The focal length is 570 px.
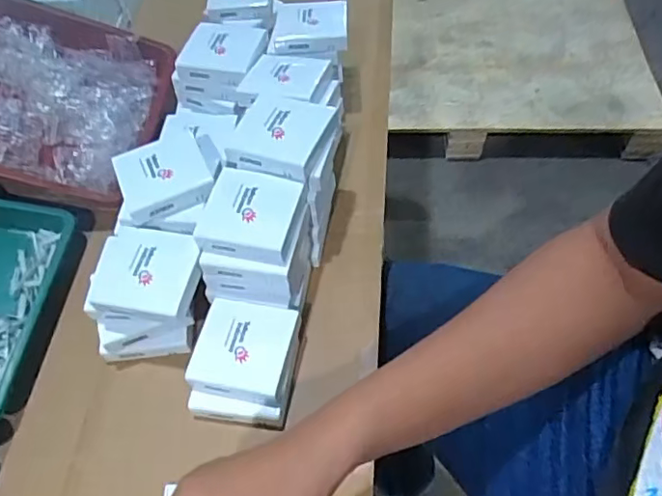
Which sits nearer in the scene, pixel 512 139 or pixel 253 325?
pixel 253 325

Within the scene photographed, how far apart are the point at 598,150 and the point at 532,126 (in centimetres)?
19.9

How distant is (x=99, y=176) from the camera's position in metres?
0.66

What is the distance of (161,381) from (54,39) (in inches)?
17.96

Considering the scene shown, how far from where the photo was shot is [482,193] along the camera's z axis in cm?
154.3

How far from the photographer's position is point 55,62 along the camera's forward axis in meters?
0.67

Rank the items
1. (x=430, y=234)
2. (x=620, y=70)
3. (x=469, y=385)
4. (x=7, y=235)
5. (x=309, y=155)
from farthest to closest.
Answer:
1. (x=620, y=70)
2. (x=430, y=234)
3. (x=7, y=235)
4. (x=309, y=155)
5. (x=469, y=385)

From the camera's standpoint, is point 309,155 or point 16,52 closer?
point 309,155

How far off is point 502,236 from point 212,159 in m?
1.11

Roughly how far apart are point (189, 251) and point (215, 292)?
0.05 meters

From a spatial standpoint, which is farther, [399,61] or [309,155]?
[399,61]

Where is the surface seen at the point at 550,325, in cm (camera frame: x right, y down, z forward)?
(15.5, 5.5, 40.0)

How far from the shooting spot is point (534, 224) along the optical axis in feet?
5.11

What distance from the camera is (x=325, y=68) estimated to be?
24.93 inches

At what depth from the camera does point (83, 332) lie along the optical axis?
547mm

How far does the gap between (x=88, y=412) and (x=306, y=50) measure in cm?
44.0

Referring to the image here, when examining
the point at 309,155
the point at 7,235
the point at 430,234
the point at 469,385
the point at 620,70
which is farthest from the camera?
the point at 620,70

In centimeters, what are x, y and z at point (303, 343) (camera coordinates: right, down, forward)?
(-2.7, 9.4, 56.1)

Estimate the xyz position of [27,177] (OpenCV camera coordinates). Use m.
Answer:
(-0.318, -0.074, 0.593)

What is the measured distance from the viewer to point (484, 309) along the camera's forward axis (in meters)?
0.40

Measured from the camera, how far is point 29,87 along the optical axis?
0.66 metres

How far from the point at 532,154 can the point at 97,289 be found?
1353mm

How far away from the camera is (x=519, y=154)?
158.2 centimetres
